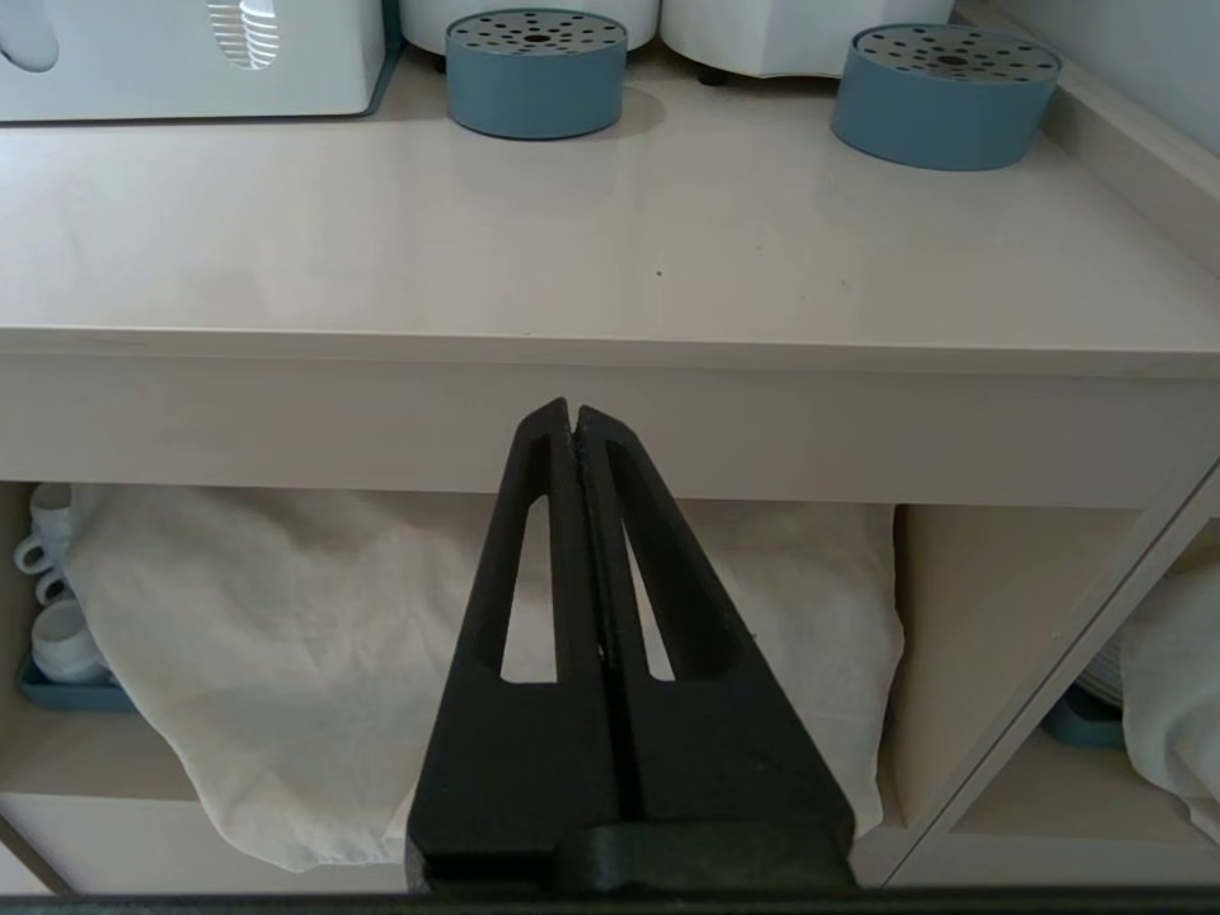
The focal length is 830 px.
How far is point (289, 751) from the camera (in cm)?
71.4
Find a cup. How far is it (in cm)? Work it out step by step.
Position in the image: (69, 658)
Edges: (46, 608), (79, 682)
Apparent size = √((79 − 46)² + (682 − 608)²) = 81 px
True size ≈ 7.3 cm
Depth = focal length × true size ÷ apparent size = 830 × 7.3 ÷ 81 = 74.8 cm
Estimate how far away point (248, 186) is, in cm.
47.7
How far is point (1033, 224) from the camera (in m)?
0.434
